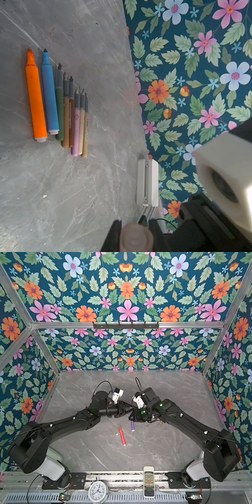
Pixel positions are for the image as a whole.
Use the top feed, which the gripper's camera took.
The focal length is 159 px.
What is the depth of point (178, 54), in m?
0.592
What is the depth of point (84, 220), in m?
0.300
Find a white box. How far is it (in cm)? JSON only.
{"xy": [147, 182], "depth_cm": 52.7}
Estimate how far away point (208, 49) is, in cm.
55.3
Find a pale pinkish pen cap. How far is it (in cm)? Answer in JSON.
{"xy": [136, 250], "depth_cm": 6.9}
